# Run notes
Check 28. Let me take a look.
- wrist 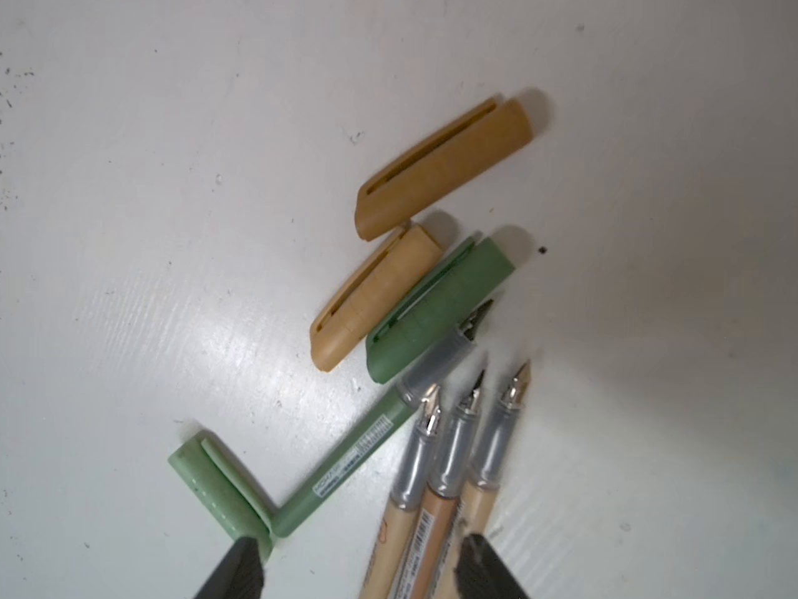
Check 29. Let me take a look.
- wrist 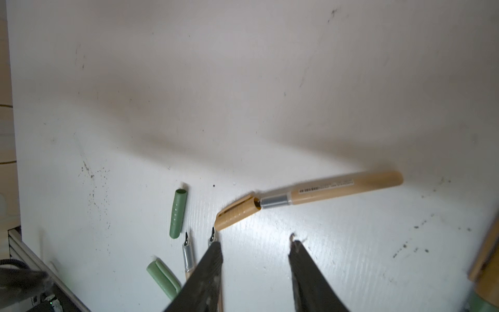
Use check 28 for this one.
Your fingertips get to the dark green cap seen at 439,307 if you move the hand 0.03 metres to the right, 0.03 metres up and 0.06 metres forward.
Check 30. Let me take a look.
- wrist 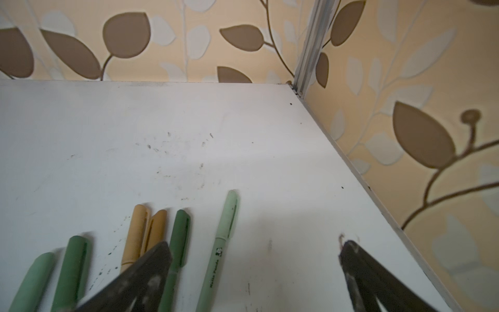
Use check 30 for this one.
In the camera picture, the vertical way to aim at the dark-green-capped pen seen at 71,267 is down.
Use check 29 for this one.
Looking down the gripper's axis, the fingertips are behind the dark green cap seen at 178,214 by 0.09 metres.
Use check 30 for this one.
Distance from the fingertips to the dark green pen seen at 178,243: 0.12 metres.
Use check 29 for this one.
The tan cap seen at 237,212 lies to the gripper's left.
